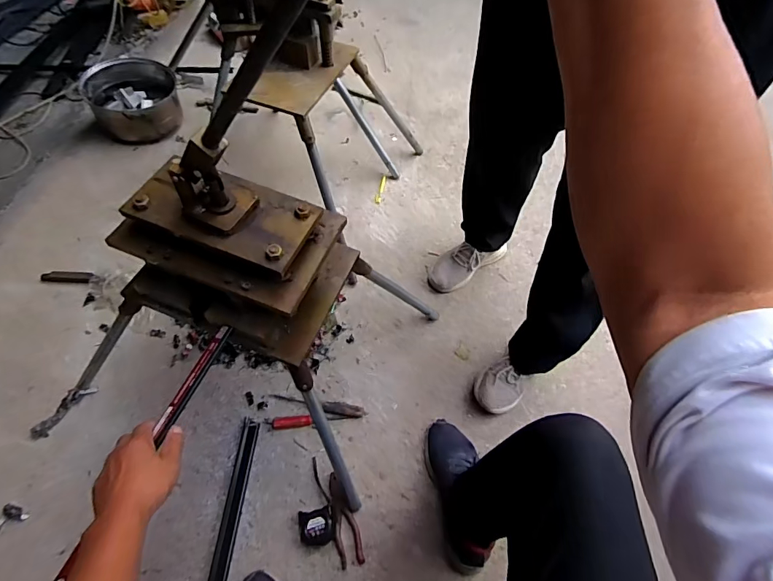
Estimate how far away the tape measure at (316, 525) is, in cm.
85.2
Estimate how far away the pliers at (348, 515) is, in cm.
87.9
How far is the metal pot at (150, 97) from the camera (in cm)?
139.8
